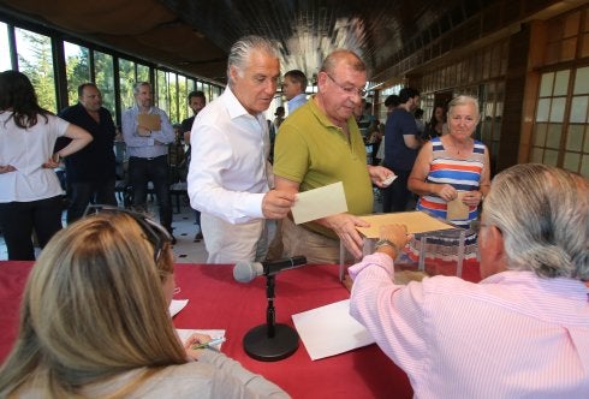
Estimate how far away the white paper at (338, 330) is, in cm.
113.9
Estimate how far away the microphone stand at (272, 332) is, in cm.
107.9
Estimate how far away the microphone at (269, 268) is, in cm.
108.2
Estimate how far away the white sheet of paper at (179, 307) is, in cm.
127.8
